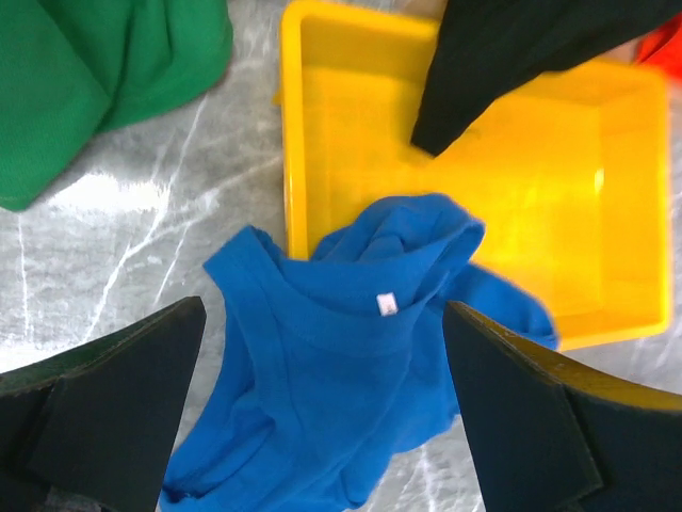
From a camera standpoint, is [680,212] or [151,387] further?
[680,212]

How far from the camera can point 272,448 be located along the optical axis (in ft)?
0.896

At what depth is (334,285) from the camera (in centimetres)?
24.7

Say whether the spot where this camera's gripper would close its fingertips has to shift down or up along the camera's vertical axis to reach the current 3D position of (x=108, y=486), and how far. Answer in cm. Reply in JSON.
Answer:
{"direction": "down", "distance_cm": 3.2}

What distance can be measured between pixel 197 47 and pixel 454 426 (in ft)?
1.189

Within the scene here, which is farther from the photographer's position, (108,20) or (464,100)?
(464,100)

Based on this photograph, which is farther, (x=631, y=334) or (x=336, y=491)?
(x=631, y=334)

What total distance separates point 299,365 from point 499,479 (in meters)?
0.160

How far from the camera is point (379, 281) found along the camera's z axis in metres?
0.253

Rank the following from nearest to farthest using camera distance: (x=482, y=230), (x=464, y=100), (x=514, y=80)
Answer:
(x=514, y=80) → (x=464, y=100) → (x=482, y=230)

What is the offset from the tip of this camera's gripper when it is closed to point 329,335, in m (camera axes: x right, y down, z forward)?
(0.000, 0.027, 0.092)

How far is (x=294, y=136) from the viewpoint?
25.2 centimetres

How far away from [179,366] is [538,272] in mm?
375

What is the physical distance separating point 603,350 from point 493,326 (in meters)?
0.424

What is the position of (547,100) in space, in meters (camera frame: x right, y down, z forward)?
(0.205, -0.156, 0.408)

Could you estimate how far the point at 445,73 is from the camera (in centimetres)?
26.6

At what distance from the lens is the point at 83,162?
0.860ft

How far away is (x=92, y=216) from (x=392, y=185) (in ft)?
0.722

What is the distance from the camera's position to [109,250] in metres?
0.269

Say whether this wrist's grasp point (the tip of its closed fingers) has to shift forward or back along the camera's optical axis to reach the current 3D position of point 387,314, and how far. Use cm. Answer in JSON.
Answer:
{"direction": "forward", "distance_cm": 9.8}

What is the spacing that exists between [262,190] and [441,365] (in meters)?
0.176

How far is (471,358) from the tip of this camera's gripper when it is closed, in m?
0.054

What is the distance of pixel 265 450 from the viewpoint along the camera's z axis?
0.275m

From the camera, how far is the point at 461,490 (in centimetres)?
37.9

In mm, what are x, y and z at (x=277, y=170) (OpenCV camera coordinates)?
(-46, -66, 310)

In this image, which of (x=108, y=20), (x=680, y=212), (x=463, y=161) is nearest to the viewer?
(x=108, y=20)

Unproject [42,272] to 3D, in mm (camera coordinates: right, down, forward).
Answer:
(-184, 9, 255)
